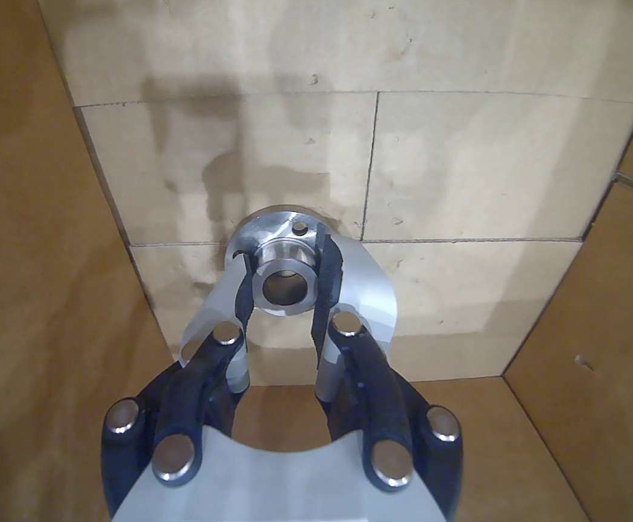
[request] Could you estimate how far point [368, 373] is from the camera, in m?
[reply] 0.080 m.
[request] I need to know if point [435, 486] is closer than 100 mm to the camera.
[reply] Yes.
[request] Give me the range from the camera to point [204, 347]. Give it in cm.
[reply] 8.4 cm.
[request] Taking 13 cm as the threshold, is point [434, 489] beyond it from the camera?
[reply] No.
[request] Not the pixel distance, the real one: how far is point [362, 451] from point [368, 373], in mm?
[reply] 21 mm.
